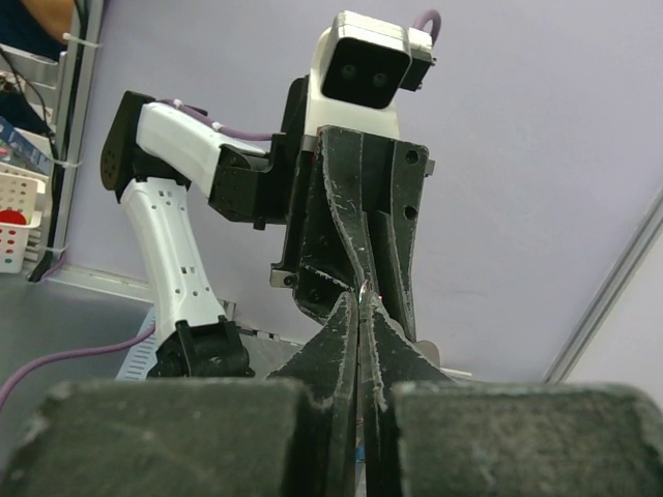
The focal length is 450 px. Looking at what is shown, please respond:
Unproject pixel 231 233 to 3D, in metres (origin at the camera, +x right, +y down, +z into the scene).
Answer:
(-0.166, -0.025, 0.769)

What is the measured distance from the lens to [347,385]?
75mm

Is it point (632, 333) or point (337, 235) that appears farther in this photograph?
point (632, 333)

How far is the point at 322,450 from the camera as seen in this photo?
0.05 metres

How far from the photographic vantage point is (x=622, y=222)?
0.83 m

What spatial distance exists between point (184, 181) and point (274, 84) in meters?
0.22

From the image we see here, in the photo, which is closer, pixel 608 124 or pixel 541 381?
pixel 608 124

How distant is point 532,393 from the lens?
0.105ft

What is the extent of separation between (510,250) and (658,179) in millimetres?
312

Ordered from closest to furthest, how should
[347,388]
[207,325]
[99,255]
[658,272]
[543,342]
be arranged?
[347,388], [207,325], [99,255], [658,272], [543,342]

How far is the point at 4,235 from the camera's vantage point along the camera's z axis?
655 mm

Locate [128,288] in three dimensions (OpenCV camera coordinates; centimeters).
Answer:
(-32.5, 6.5, 74.7)

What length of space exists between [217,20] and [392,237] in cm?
55.4

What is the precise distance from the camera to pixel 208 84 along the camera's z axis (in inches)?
26.27

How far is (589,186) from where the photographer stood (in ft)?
2.62

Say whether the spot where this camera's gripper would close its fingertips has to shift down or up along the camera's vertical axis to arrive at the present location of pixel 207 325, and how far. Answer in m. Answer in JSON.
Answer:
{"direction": "down", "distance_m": 0.064}

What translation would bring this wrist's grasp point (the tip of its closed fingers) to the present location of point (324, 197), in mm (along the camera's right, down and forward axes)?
(-13, -44, 90)

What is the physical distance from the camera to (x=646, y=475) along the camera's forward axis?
0.03 metres

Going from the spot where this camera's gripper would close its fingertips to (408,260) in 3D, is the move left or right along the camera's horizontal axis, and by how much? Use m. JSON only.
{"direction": "right", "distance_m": 0.028}

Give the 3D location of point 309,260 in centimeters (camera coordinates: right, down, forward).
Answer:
(-1.1, 0.6, 24.4)

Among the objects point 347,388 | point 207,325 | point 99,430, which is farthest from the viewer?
point 207,325

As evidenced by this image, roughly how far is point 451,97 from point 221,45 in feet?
1.18

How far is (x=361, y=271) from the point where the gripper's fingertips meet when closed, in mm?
56

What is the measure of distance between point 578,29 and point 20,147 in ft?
3.25

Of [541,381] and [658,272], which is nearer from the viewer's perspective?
[658,272]

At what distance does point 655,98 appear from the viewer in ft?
2.43

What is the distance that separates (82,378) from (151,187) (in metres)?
0.25
